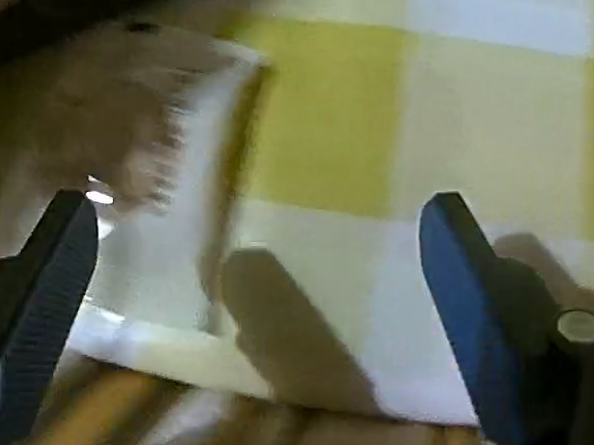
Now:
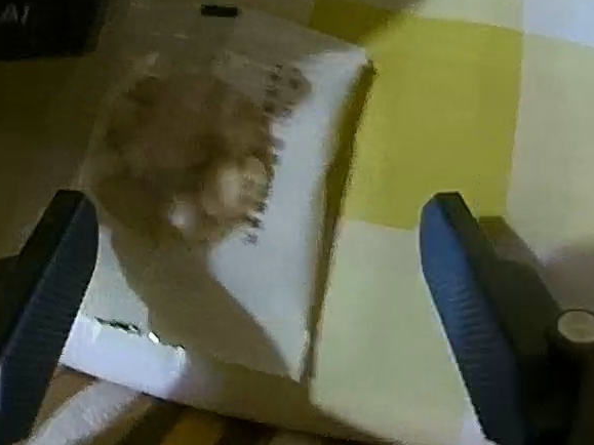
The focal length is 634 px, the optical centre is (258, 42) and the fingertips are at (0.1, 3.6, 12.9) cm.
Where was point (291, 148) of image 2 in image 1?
[194, 137]
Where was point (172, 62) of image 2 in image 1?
[101, 70]
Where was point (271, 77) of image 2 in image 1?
[178, 78]
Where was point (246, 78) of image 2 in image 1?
[159, 80]
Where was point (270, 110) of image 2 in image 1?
[177, 105]
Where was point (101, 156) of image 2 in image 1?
[44, 152]
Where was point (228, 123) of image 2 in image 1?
[142, 118]
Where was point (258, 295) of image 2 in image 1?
[166, 262]
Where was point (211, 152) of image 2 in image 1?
[128, 142]
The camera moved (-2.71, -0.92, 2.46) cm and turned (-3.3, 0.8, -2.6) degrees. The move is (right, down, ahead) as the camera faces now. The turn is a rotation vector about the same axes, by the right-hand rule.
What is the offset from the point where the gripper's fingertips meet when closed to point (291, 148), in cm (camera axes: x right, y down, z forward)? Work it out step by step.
In image 1: (194, 137)
Lens distortion: small
Without the rotation = (194, 137) rotated by (3.3, -0.8, 2.6) degrees = (182, 97)
Parallax in x = 182 − 291 = -109 px
Pixels from centre = 182 − 258 = -76 px
Depth = (focal length × move right − pixels from centre × move ahead) / parallax = (634 × (-2.71) − (-76) × 2.46) / (-109) = (-1718.14 − (-186.96)) / (-109) = -1531.18 / (-109) = 14.0 cm
Right of the camera = (x − centre x) × depth / focal length = (291 − 258) × 14.0 / 634 = 0.7 cm
Down from the camera = (y − centre y) × depth / focal length = (148 − 42) × 14.0 / 634 = 2.3 cm
From the fingertips = (right, down, depth) − fingertips = (0.7, 2.3, 14.0) − (0.1, 3.6, 12.9) = (0.6, -1.3, 1.1) cm
If I closed now, would that point be between the fingertips? maybe
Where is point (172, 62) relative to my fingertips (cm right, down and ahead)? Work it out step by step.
In image 1: (101, 70)
Lens distortion: small
Without the rotation = (101, 70) rotated by (3.3, -0.8, 2.6) degrees = (91, 26)
Parallax in x = 91 − 172 = -81 px
Pixels from centre = 91 − 258 = -167 px
Depth = (focal length × move right − pixels from centre × move ahead) / parallax = (634 × (-2.71) − (-167) × 2.46) / (-81) = (-1718.14 − (-410.82)) / (-81) = -1307.32 / (-81) = 16.1 cm
Right of the camera = (x − centre x) × depth / focal length = (172 − 258) × 16.1 / 634 = -2.2 cm
Down from the camera = (y − centre y) × depth / focal length = (62 − 42) × 16.1 / 634 = 0.5 cm
From the fingertips = (right, down, depth) − fingertips = (-2.2, 0.5, 16.1) − (0.1, 3.6, 12.9) = (-2.3, -3.1, 3.2) cm
If I closed now, would that point be between the fingertips? no
